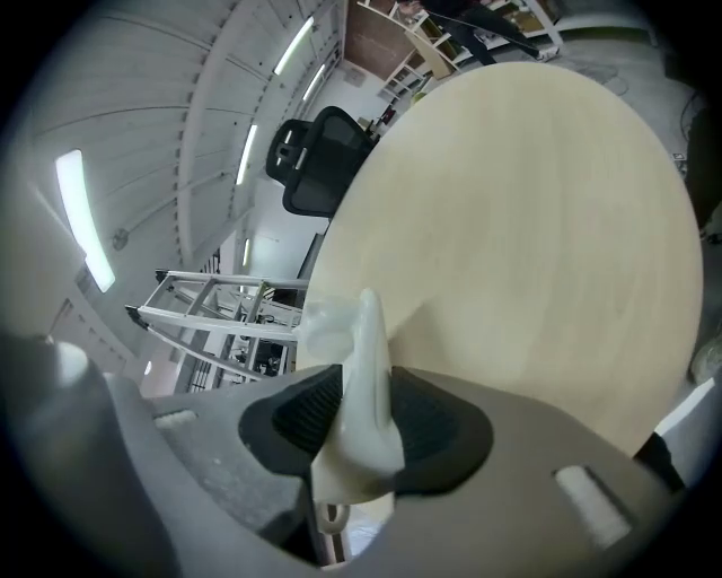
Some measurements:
I want to know how far point (x=379, y=149) is from point (x=495, y=151).
A: 0.104 m
B: 0.227 m
C: 0.495 m
=> C
Check whether the distance from the camera to point (x=524, y=273) is below 0.2 m.
A: Yes
B: No
=> A
What's the range from the camera to point (x=495, y=151)?
A: 0.049 m
B: 0.102 m
=> B
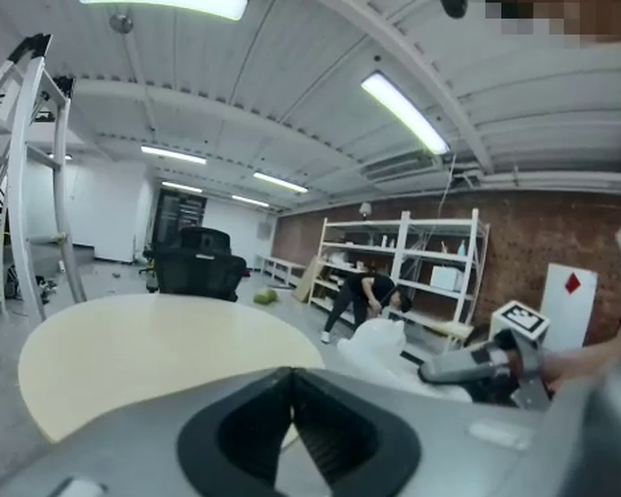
I want to know how far point (x=182, y=193) is from point (x=315, y=241).
A: 3.614 m
B: 2.238 m
=> A
Check whether the distance from the camera to point (x=419, y=118) is below 0.72 m.
A: No
B: Yes
=> A
What's the range from the camera to point (x=126, y=346)?
A: 0.119 m
B: 0.355 m
C: 0.069 m
D: 0.206 m
=> B
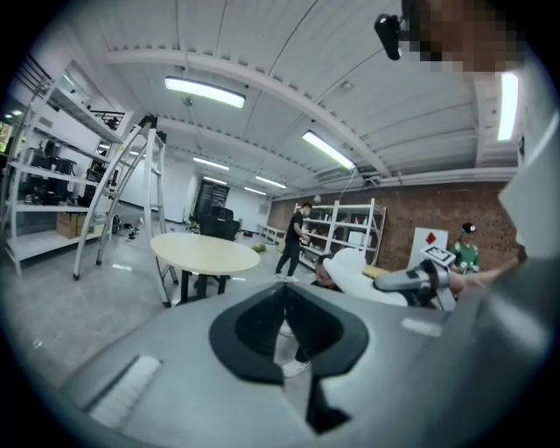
I want to know how far point (x=201, y=227) is from point (x=173, y=254).
A: 0.741 m
B: 1.449 m
=> A
Check whether the distance from the camera to point (x=311, y=105) is below 2.8 m.
A: No
B: Yes
=> B
What's the range from the camera to point (x=201, y=227)?
A: 1.345 m
B: 2.885 m
=> A
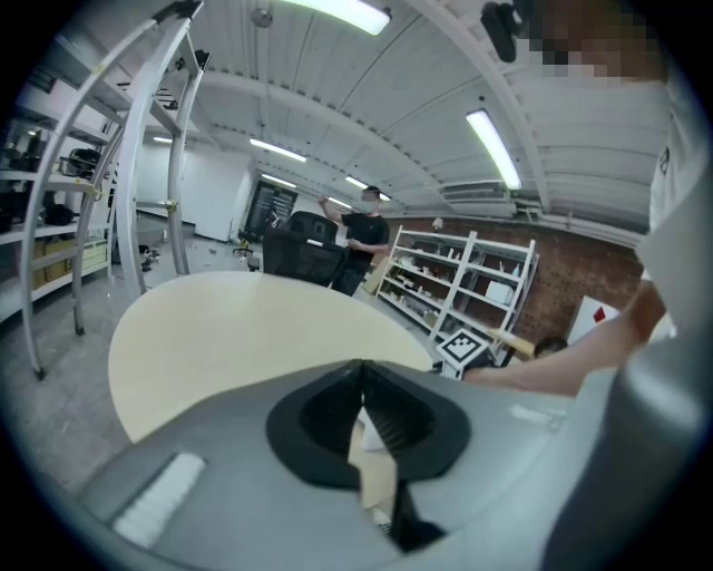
I want to know how far point (x=452, y=238) is from point (x=406, y=145).
A: 1.632 m
B: 3.312 m
=> A
Check whether the distance from the camera to point (x=452, y=238) is below 4 m.
A: Yes
B: No
=> A
What's the range from the camera to point (x=406, y=145)?
A: 2.010 m
B: 0.813 m
C: 1.279 m
=> A
